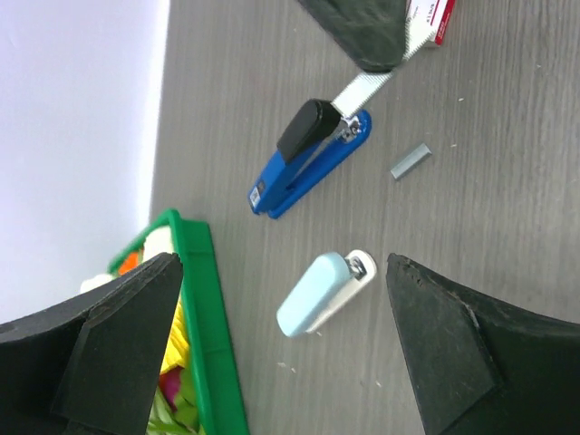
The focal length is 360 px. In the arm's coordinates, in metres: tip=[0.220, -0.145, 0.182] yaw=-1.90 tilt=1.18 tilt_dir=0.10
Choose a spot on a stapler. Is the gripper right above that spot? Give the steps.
Stapler: at (335, 122)
Spot straight below the gripper: (442, 262)
Offset right in the image: about -0.064 m
Offset up in the image: about 0.114 m
Image right, in the arm's axes = (cos(yaw), sin(yaw)) = (cos(-1.90), sin(-1.90)) = (-0.323, -0.946)
Image up, in the arm's axes = (-sin(yaw), cos(yaw)) = (0.946, -0.323)
Move = offset right * image right + offset up * image up = -0.064 * (-0.323, -0.946) + 0.114 * (0.946, -0.323) = (0.129, 0.024) m
New position = tip + move = (0.220, -0.145) + (0.129, 0.024) = (0.349, -0.121) m
Distance to move = sqrt(0.129^2 + 0.024^2) = 0.131 m
Lined up (within 0.02 m)? 0.131 >= 0.02, so no
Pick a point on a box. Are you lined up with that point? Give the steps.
Box: at (433, 15)
Spot straight below the gripper: (442, 262)
Offset right in the image: about 0.010 m (as if seen from straight overhead; perspective puts the point's pixel left of the landing spot)
Offset up in the image: about 0.187 m
Image right, in the arm's axes = (cos(yaw), sin(yaw)) = (cos(-1.90), sin(-1.90)) = (-0.323, -0.946)
Image up, in the arm's axes = (-sin(yaw), cos(yaw)) = (0.946, -0.323)
Move = offset right * image right + offset up * image up = 0.010 * (-0.323, -0.946) + 0.187 * (0.946, -0.323) = (0.174, -0.070) m
New position = tip + move = (0.220, -0.145) + (0.174, -0.070) = (0.394, -0.215) m
Distance to move = sqrt(0.174^2 + (-0.070)^2) = 0.188 m
Lined up (within 0.02 m)? 0.188 >= 0.02, so no
